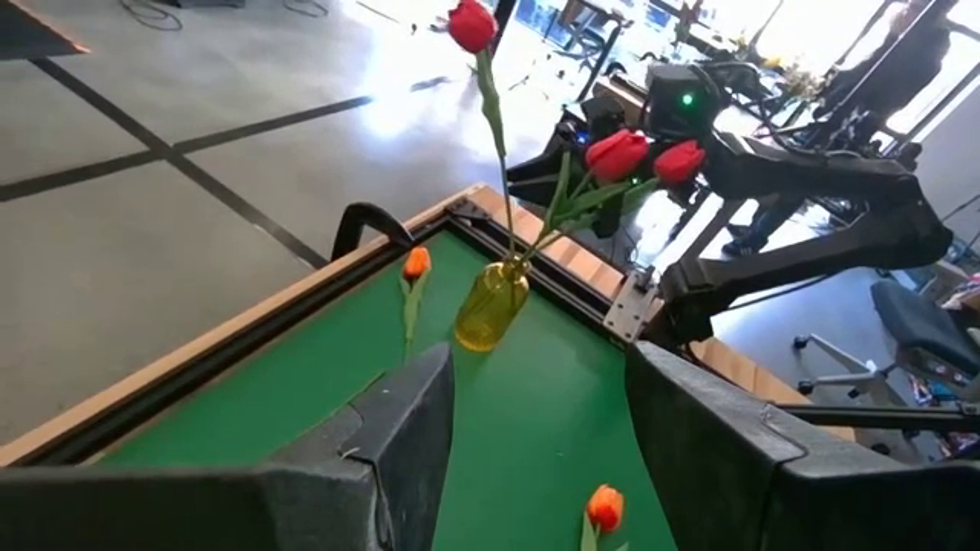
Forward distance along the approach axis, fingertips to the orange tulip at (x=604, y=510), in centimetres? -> approximately 27.9 cm
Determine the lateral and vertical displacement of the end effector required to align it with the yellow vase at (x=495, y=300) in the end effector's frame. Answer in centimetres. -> left 1.1 cm, down 15.6 cm
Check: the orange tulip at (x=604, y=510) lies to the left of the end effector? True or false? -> false
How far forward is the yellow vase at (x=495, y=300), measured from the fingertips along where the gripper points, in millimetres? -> approximately 419 mm
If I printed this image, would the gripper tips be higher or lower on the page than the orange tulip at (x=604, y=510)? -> higher
